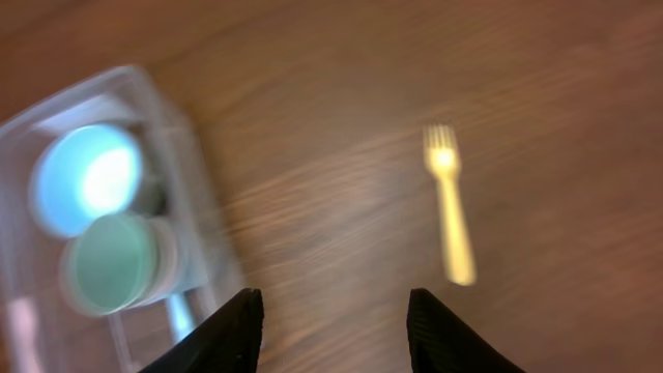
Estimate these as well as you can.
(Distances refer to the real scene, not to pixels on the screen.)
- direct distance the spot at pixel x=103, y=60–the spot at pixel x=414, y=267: 491 millimeters
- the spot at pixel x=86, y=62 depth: 465 millimeters
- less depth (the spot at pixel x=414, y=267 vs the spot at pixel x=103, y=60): The spot at pixel x=414, y=267
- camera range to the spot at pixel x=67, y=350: 387 millimeters
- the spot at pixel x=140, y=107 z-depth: 384 millimeters
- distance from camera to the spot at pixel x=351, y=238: 358 millimeters
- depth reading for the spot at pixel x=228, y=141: 405 millimeters
